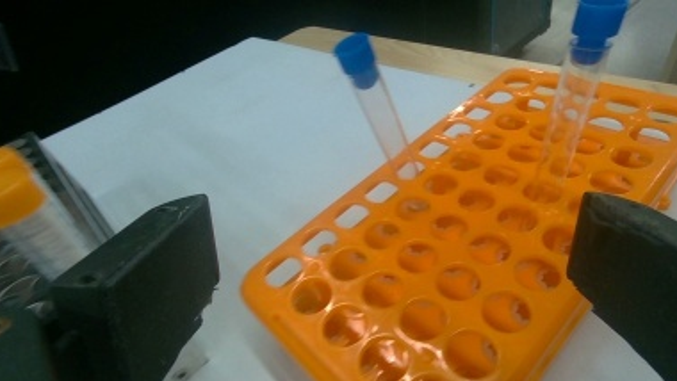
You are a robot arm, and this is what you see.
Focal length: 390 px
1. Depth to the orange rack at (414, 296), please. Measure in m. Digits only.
0.160
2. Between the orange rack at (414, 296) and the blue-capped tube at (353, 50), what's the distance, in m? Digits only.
0.105
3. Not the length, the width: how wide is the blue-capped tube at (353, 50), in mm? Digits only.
13
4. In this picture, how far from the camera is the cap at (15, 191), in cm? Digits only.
13.0
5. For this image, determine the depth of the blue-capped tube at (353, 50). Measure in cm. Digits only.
16.0
